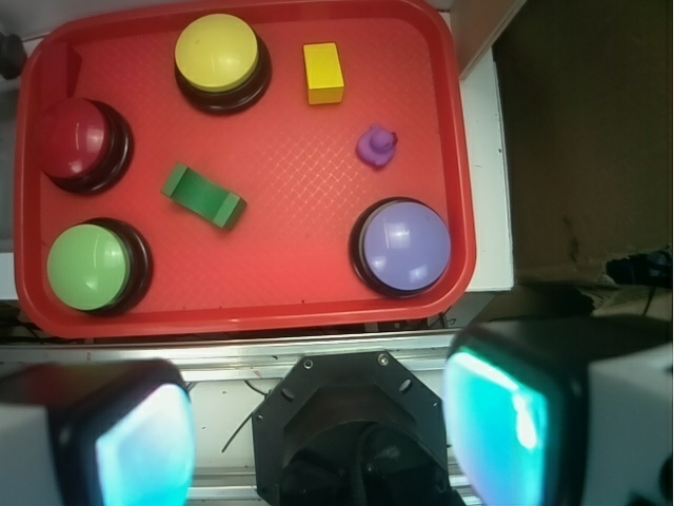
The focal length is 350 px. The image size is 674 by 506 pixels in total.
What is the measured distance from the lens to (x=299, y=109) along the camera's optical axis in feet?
1.057

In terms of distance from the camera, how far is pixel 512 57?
1.024 feet

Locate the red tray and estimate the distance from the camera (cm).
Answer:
[442,127], 32.1 cm

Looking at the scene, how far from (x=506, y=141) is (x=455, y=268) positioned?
138 mm

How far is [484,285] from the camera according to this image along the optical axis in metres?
0.318

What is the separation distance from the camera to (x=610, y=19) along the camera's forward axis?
0.199 m

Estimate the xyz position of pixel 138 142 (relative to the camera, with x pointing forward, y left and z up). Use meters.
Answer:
(0.315, 0.169, 0.107)

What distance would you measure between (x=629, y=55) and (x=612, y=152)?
63 mm

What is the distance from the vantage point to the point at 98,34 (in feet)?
1.028

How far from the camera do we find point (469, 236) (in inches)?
12.06

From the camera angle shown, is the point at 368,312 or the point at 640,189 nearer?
the point at 640,189

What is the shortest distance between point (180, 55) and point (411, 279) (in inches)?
10.63

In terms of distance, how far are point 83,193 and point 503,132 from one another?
0.401m

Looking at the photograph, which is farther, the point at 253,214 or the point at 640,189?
the point at 253,214

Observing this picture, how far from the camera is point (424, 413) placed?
0.897 ft

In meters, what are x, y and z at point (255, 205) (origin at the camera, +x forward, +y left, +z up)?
(0.315, 0.059, 0.048)

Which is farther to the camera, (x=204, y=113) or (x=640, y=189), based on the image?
(x=204, y=113)

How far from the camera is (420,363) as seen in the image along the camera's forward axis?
304 millimetres
